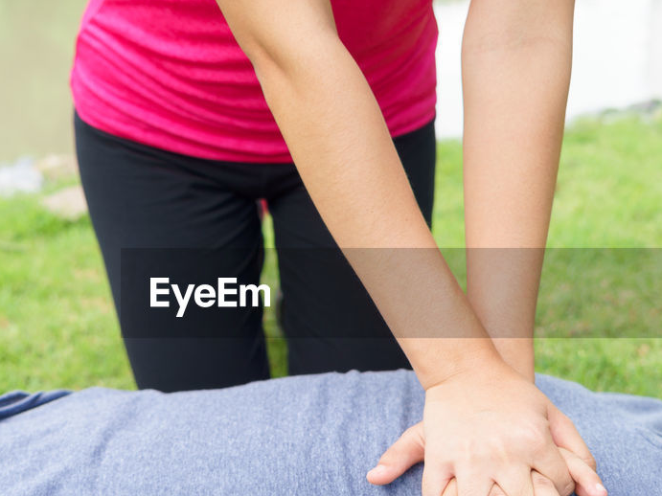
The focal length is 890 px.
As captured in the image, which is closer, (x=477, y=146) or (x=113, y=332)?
(x=477, y=146)

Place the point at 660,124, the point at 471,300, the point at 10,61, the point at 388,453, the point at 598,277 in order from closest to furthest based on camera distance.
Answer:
the point at 388,453, the point at 471,300, the point at 598,277, the point at 660,124, the point at 10,61

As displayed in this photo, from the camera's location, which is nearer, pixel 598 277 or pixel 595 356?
pixel 595 356

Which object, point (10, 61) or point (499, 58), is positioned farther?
point (10, 61)

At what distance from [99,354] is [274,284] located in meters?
0.61

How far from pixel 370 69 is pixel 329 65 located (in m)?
0.50

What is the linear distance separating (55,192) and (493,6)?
2.51m

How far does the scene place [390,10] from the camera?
144 centimetres

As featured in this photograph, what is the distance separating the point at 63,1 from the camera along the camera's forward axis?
8.93 metres

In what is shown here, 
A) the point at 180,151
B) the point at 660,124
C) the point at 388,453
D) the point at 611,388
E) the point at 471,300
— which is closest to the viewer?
the point at 388,453

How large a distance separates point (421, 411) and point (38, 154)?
381 cm

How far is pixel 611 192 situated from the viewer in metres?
3.27

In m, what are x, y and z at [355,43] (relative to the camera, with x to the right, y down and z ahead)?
(0.04, -0.33, 1.47)

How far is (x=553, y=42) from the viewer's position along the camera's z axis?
4.28 ft

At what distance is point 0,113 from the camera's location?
5.19m

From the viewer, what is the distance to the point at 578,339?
2.32 m

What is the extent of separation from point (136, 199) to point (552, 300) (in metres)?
1.37

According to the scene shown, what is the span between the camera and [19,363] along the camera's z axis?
227 centimetres

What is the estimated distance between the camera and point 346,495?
3.26ft

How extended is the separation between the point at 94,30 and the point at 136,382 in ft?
2.19

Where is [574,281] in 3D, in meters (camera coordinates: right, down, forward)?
(0.71, 0.10, 2.62)

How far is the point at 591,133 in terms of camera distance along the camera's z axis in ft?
13.2

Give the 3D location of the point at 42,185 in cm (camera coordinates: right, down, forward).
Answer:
(-120, -26, 368)
